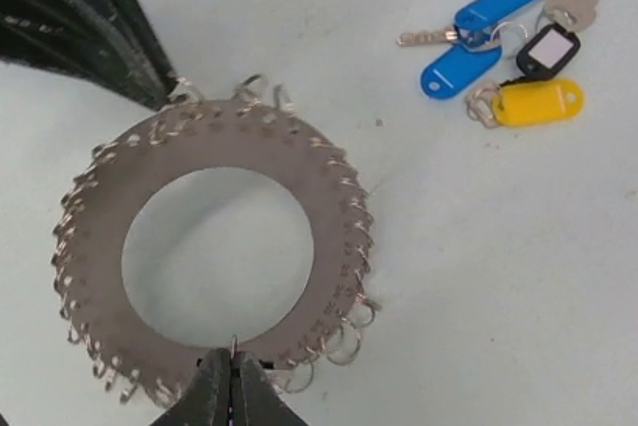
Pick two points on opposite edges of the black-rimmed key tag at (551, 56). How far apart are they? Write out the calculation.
True span ~ 2.1 cm
Edges: (534, 38), (562, 67)
Apparent span = sqrt((562 - 534)**2 + (67 - 38)**2) = 40 px
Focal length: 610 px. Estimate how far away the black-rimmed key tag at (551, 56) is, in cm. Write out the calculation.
Distance = focal length * true span / apparent span = 610 * 2.1 / 40 = 32.0 cm
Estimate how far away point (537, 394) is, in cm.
29.7
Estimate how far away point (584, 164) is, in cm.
31.2
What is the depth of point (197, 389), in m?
0.114
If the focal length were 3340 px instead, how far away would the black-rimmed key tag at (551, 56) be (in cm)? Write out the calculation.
Distance = focal length * true span / apparent span = 3340 * 2.1 / 40 = 175.3 cm
